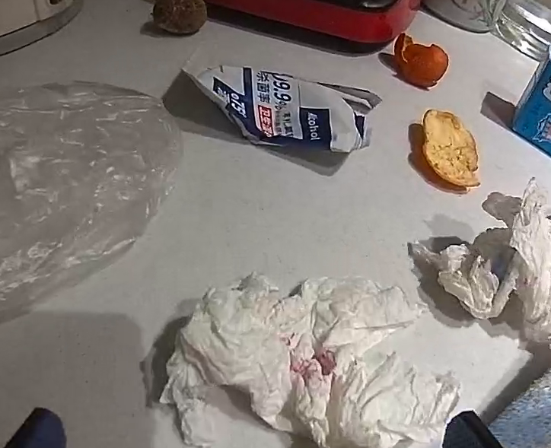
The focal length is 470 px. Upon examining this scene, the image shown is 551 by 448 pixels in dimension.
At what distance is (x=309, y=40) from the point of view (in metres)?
0.326

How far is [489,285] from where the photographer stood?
18.1 centimetres

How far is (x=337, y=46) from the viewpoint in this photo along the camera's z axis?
0.327 m

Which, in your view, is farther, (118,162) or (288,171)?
(288,171)

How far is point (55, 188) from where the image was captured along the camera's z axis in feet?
0.569

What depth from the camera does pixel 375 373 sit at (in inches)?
6.53

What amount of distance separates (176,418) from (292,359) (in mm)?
45

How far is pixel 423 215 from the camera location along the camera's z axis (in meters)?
0.229

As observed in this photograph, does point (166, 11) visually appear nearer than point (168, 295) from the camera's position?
No

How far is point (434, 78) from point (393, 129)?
0.068 meters

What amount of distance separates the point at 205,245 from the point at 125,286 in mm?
38

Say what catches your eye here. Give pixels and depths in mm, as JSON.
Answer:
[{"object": "bench", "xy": [80, 390], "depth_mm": 148}]

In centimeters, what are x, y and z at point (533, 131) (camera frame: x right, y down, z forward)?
(18.0, -7.0, 29.1)

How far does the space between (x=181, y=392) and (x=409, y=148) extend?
18.8cm

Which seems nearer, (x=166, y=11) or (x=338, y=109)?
(x=338, y=109)

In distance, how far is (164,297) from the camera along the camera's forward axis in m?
0.178

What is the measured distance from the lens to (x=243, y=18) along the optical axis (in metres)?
0.334

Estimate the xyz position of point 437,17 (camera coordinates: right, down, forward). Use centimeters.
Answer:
(15.7, -20.5, 40.9)
